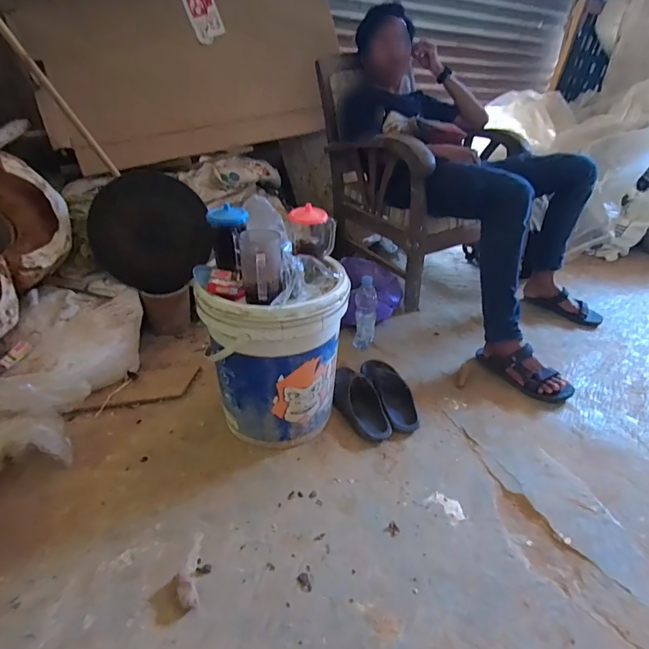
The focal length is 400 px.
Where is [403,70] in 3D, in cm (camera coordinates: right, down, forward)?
(27.9, -89.7, 142.6)

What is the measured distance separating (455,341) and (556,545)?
623 millimetres

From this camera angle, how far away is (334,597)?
2.130 ft

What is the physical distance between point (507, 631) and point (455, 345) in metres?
0.751

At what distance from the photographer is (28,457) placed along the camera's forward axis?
807 millimetres

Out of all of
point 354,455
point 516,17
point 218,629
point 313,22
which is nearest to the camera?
point 218,629

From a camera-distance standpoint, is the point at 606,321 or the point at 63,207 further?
the point at 606,321

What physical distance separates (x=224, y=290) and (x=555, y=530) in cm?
75.6

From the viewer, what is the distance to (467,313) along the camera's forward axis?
55.13 inches

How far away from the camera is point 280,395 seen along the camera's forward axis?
2.637ft

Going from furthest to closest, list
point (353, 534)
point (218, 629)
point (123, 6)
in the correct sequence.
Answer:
point (123, 6)
point (353, 534)
point (218, 629)

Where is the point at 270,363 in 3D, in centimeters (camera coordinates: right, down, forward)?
(-10.3, 7.5, 77.6)

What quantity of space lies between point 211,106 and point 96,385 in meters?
1.262

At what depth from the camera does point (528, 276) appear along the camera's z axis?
1448mm

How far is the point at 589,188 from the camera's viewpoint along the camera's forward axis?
1249mm

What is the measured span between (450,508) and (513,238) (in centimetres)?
67.7

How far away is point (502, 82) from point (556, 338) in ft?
5.534

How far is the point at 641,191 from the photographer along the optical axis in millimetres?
1795

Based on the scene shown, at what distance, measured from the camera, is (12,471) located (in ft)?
2.617

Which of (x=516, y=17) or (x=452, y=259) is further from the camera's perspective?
(x=516, y=17)

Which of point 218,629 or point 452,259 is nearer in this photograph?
point 218,629

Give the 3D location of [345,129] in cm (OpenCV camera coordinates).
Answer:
(7.5, -70.4, 145.6)

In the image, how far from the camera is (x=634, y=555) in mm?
716
